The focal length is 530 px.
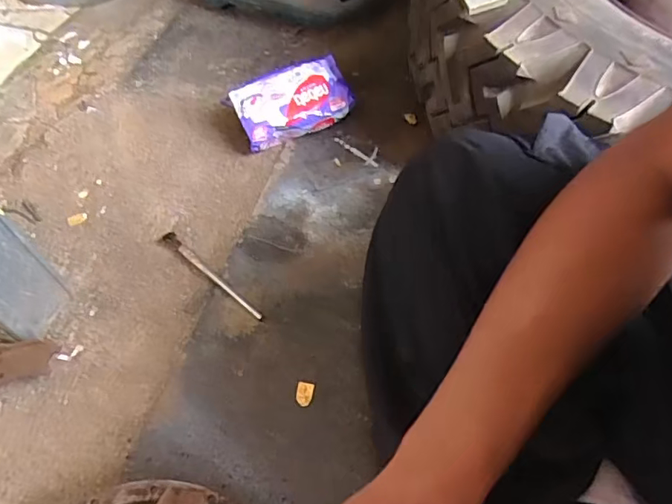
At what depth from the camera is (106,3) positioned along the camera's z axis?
3.044 feet

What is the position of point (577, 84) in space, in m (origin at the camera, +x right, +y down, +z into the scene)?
(0.218, -0.151, 0.482)

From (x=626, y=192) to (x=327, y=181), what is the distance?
432mm

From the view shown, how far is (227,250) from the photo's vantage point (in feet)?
2.120

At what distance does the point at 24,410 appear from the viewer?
0.541 metres

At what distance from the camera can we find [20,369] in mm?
545

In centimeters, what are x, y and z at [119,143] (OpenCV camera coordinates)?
(-30.7, -15.3, 74.4)

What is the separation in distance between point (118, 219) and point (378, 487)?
0.493m

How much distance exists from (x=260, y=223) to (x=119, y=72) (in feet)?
1.242

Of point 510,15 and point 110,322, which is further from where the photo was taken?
point 110,322

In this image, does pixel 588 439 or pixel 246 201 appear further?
pixel 246 201

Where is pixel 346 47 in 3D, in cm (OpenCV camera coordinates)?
(1.5, -31.5, 81.9)

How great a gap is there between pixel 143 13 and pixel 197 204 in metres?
0.440

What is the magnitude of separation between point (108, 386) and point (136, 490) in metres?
0.144

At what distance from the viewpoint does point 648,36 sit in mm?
491

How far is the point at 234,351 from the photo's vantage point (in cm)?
57.0

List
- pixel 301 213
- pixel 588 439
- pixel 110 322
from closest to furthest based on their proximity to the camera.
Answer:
pixel 588 439
pixel 110 322
pixel 301 213

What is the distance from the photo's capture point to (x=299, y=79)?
0.706m

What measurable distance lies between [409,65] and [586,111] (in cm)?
27.5

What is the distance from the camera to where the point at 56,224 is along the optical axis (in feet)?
2.183

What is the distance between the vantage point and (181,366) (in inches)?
22.06

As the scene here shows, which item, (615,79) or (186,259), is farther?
(186,259)

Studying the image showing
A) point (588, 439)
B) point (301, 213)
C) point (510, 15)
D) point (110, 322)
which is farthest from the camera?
point (301, 213)
